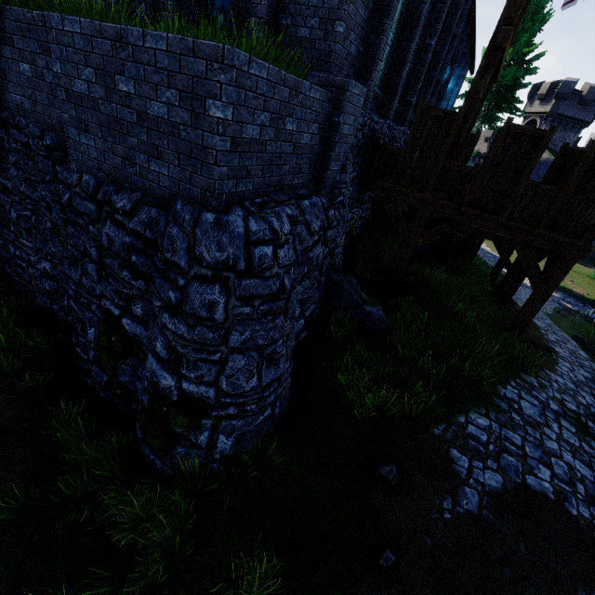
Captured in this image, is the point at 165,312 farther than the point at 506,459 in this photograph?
No

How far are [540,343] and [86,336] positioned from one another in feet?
41.6

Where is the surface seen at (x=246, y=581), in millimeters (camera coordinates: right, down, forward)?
(-631, 3535, 3703)

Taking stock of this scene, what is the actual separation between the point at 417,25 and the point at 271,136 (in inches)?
356

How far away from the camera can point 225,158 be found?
4090mm

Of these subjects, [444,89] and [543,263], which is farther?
[543,263]

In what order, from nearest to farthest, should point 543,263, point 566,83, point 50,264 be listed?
point 50,264 < point 543,263 < point 566,83

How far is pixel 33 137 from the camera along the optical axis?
5.89 m

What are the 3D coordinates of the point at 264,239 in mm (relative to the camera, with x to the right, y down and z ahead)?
(-492, -866, 4434)

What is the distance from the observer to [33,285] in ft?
22.9

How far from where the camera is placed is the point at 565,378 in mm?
7816

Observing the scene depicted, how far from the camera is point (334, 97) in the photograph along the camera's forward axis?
19.6ft

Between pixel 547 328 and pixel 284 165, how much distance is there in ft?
40.9

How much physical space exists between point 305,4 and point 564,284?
101ft

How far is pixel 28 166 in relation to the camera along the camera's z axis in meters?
6.16

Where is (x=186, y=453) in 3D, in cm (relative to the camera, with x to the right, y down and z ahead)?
(-181, 253, 484)

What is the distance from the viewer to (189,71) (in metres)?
3.68

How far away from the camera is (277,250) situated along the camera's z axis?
4.53 metres

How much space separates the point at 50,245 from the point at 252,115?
5.36 m

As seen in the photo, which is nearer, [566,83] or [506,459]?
[506,459]

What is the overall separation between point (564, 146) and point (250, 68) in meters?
10.5

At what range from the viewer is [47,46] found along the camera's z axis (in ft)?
15.9

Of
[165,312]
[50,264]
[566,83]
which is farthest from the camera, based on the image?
[566,83]
